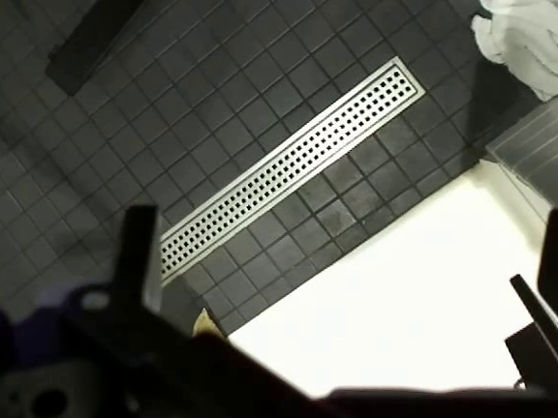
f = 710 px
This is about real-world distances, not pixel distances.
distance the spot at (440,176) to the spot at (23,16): 76.4 centimeters
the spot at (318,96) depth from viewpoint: 115.9 centimeters
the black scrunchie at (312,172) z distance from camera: no black scrunchie in this image
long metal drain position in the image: (293,167)
